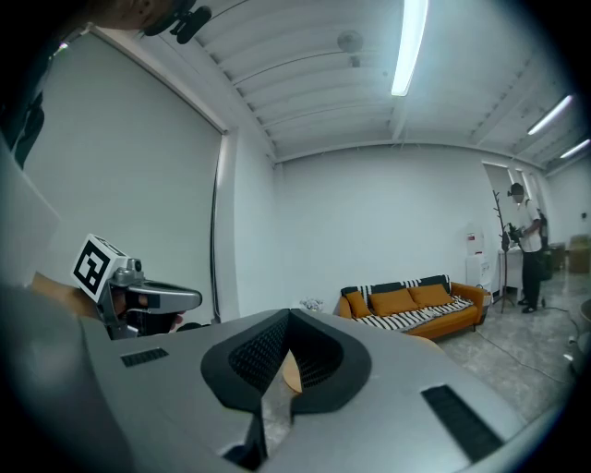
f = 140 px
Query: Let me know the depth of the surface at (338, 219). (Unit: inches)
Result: 72.8
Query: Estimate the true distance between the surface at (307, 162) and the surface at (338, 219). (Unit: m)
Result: 1.057
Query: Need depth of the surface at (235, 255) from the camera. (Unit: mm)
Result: 1075
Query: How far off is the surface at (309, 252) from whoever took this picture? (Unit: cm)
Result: 191.8
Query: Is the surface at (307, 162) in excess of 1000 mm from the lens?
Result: Yes
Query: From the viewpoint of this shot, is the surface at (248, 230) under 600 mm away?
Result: No
